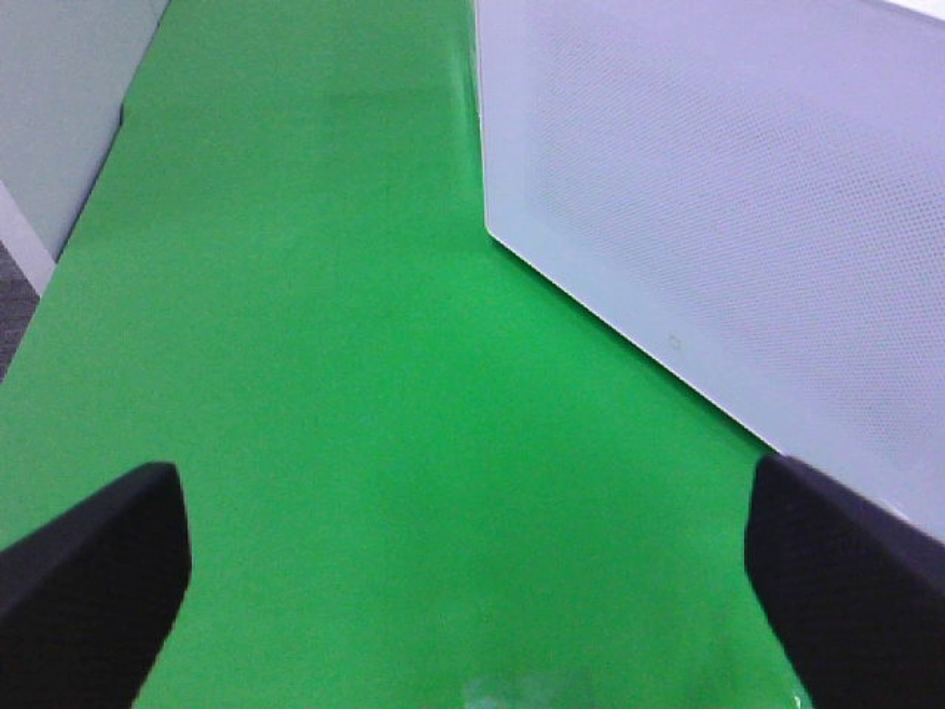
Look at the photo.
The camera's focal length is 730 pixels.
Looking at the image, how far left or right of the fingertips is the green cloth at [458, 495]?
0.3 centimeters to the left
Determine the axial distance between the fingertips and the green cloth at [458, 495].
25.4 centimeters
